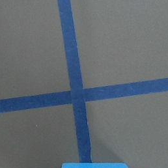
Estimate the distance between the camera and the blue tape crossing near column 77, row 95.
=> Estimated at 23 centimetres.
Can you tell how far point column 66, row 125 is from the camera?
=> Close to 23 centimetres.
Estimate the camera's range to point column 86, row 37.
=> The camera is 23 centimetres from point column 86, row 37.
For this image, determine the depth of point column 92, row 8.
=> The camera is 23 centimetres from point column 92, row 8.
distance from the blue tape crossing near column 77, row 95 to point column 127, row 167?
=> Best guess: 6 centimetres.
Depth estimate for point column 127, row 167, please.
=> About 23 centimetres.
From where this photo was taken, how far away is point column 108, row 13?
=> 23 centimetres or so.
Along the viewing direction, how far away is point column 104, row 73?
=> I'd estimate 23 centimetres.
